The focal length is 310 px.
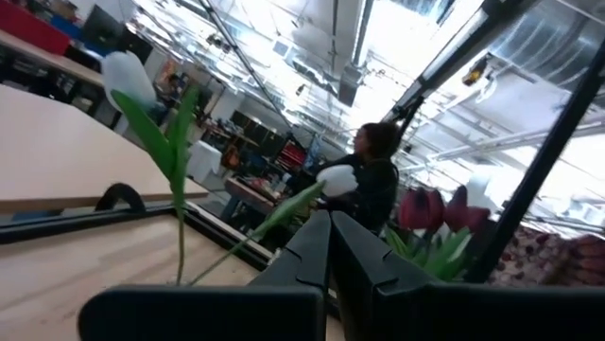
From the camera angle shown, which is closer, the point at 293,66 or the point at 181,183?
the point at 181,183

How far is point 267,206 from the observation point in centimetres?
177.6

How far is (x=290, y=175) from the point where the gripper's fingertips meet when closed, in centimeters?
168.4

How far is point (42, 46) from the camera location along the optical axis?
8.226ft

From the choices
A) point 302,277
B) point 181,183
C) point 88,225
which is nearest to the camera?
point 302,277

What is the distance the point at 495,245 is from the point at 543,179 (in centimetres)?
18.1

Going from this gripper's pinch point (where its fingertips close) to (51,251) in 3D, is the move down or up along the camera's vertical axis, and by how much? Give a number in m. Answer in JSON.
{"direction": "down", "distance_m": 0.090}

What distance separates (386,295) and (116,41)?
4962 millimetres

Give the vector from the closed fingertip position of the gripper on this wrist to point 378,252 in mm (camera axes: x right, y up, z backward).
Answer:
(8, 0, 36)

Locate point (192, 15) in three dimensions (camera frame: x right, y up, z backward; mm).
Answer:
(-1931, 2701, -5227)

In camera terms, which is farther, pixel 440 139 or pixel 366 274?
pixel 440 139

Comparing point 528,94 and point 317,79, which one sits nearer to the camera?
point 528,94

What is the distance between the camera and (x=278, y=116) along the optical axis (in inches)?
218.41

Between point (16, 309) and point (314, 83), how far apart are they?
5522 mm

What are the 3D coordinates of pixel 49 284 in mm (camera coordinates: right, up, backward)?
(-310, -136, -369)

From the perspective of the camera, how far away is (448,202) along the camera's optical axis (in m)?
0.344

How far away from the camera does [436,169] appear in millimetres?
4817

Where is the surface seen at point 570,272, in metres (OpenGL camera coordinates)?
(1.873, -0.700, -2.132)

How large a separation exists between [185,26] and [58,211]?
5.544 meters

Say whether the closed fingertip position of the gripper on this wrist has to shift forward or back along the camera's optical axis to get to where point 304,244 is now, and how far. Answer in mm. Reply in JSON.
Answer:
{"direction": "back", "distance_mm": 33}

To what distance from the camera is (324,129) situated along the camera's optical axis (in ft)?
18.118

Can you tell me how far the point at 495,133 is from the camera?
404.5 centimetres

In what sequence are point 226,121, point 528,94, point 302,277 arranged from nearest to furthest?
point 302,277, point 528,94, point 226,121

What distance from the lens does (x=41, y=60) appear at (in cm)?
218.3

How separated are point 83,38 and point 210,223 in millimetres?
3922

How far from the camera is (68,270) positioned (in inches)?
16.00

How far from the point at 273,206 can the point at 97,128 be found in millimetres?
940
